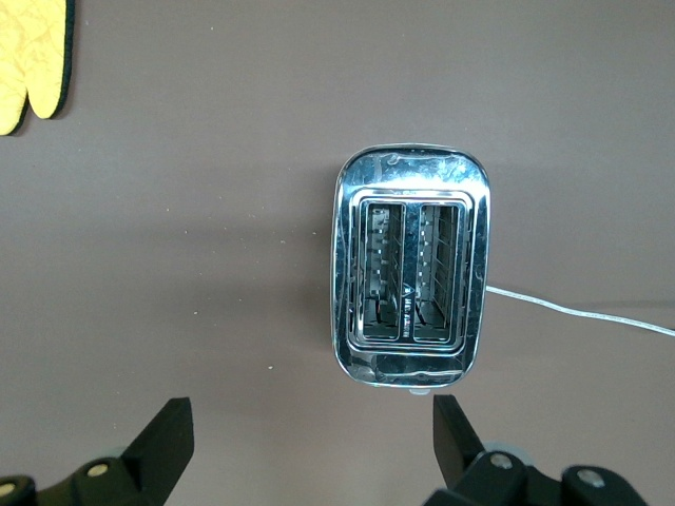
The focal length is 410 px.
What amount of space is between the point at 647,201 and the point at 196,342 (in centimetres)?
67.1

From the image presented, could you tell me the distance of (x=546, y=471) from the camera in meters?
0.620

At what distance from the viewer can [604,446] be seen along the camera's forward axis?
1.991 ft

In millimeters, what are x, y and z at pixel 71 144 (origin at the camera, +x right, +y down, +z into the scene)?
(-392, -160, 590)

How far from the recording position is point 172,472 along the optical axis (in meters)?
0.129

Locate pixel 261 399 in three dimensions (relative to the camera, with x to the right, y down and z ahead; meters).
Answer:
(-0.122, 0.224, 0.631)

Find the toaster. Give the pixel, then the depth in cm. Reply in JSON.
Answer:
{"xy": [411, 269], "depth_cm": 41.0}

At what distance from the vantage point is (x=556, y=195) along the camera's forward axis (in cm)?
55.5

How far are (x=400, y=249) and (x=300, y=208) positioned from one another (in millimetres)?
218

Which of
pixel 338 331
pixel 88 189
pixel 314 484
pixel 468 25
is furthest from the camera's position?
pixel 314 484

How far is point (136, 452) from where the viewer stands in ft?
0.381

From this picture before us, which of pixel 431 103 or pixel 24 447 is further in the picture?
pixel 24 447

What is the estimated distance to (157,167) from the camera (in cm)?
58.6

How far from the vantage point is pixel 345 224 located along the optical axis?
40.4 cm

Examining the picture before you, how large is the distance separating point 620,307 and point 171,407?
2.044 ft

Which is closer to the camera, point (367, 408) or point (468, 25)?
point (468, 25)

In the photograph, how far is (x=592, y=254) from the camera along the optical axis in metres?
0.564

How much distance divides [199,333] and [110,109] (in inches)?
13.80
